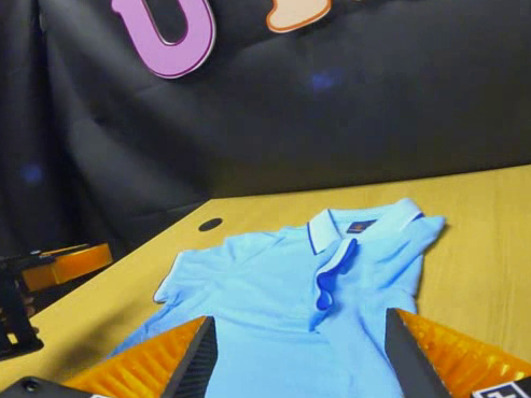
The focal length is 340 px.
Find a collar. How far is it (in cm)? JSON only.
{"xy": [389, 216], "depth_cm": 46.7}
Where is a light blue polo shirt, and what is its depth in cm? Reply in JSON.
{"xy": [293, 270], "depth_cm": 44.3}
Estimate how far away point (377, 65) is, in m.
0.53
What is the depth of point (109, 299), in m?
0.48
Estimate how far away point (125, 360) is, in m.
0.09
